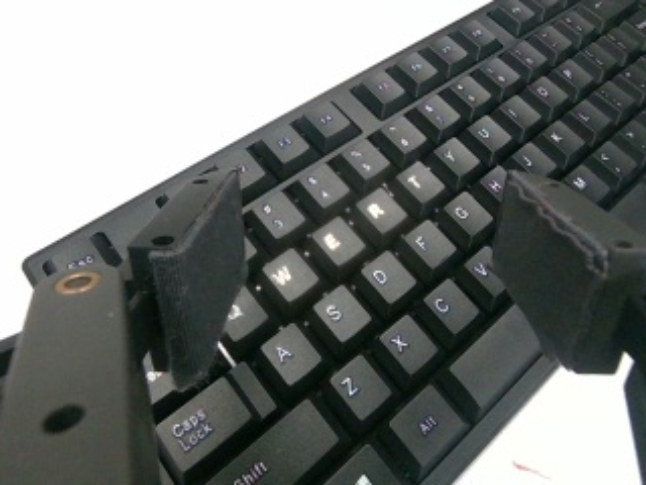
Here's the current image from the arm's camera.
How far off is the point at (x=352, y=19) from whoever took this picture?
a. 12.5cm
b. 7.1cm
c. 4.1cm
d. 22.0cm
d.
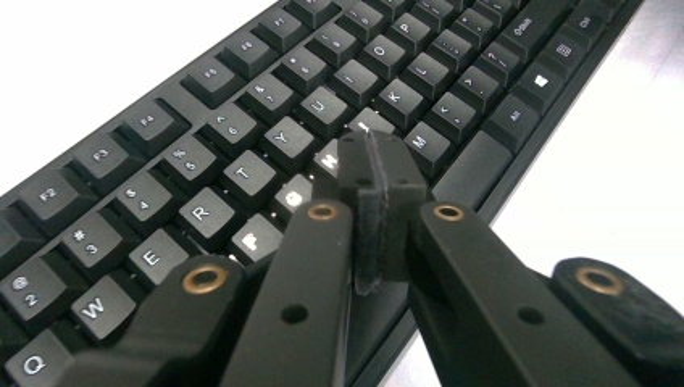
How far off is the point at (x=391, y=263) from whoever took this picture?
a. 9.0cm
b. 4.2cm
a.
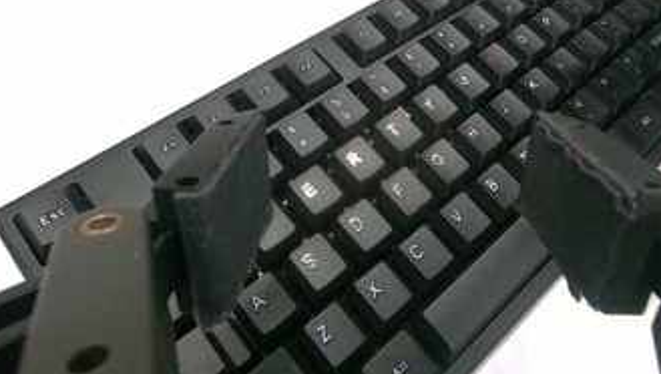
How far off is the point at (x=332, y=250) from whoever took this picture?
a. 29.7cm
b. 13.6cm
b.
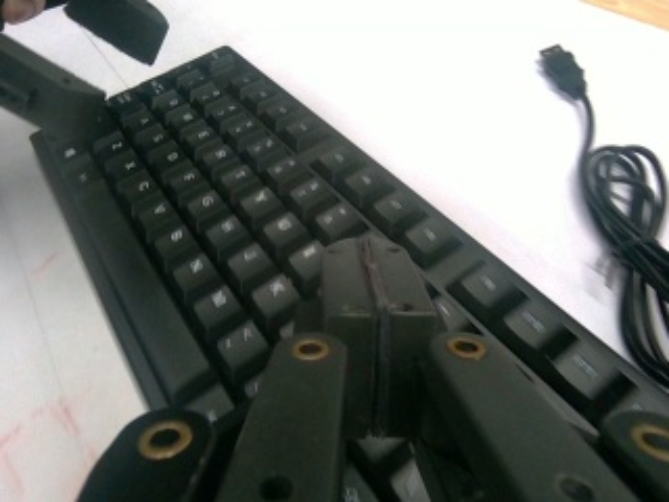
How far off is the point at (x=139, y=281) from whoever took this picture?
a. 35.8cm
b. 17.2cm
b.
